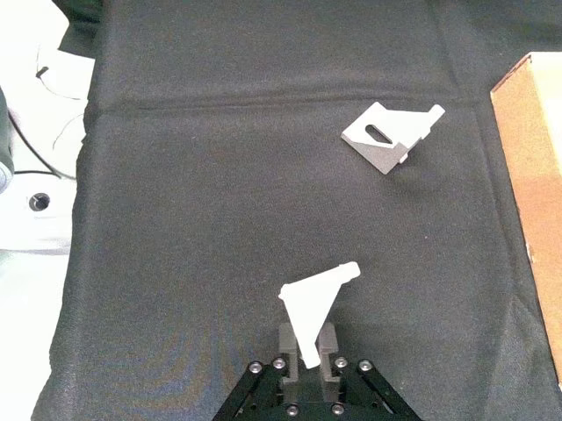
What's the range from the camera to the small silver angle iron near column 315, row 307?
6.2 inches
quick check: the point at column 493, row 97 or the point at column 415, row 320 closer to cam?
The point at column 415, row 320
So how far away from us is the point at column 20, row 181 in this picture?
26.4 inches
